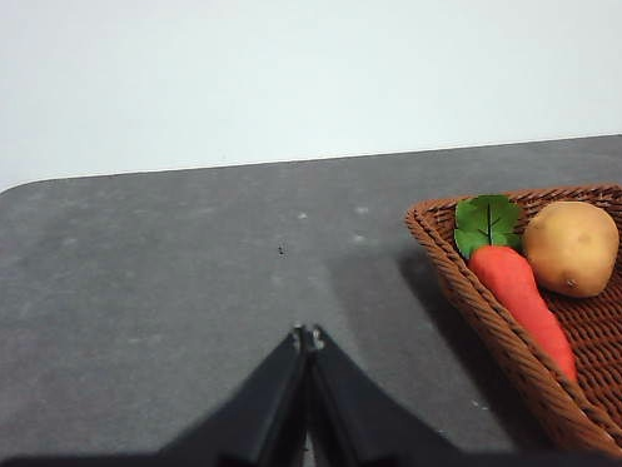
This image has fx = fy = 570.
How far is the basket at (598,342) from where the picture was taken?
359 mm
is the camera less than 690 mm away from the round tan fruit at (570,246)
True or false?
True
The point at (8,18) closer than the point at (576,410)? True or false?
False
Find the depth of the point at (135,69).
696 mm
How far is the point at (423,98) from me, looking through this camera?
764 mm
